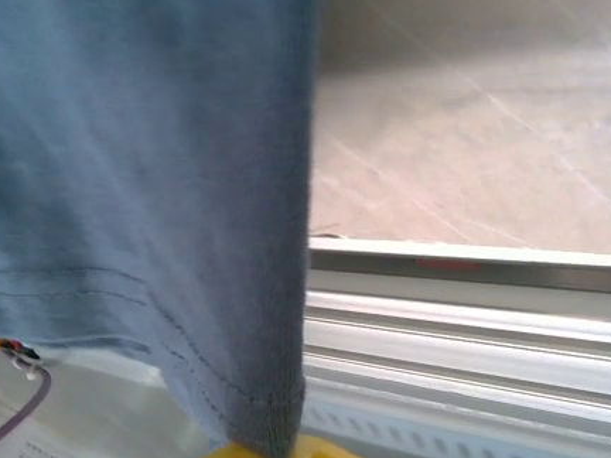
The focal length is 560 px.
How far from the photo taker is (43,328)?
154mm

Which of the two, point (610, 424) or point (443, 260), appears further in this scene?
point (610, 424)

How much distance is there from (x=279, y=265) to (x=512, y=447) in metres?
0.176

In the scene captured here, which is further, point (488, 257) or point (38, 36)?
point (488, 257)

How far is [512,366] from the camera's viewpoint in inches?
7.22

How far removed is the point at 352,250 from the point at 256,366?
0.078 m

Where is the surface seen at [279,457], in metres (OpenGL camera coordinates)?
(-0.004, -0.033, -0.079)

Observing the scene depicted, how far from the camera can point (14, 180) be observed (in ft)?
0.489

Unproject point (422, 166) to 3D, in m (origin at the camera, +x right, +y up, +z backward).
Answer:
(0.027, 0.015, -0.133)

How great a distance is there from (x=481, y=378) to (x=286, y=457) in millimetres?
136

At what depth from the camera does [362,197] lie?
0.149m

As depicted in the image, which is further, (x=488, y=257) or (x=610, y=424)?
(x=610, y=424)

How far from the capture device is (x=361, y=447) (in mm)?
304

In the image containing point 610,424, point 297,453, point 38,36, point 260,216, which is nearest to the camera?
point 297,453

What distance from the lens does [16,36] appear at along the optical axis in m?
0.128

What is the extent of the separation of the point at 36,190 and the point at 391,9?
4.07 inches

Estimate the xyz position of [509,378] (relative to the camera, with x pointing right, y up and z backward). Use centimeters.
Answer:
(6.9, -5.1, -18.9)

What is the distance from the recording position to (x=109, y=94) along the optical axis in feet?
0.412

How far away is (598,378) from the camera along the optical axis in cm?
17.0

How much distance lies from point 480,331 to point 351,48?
0.101 metres

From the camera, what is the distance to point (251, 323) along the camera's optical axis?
0.335ft

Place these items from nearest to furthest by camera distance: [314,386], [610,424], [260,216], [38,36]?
[260,216] < [38,36] < [610,424] < [314,386]

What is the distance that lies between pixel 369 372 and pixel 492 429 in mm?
53
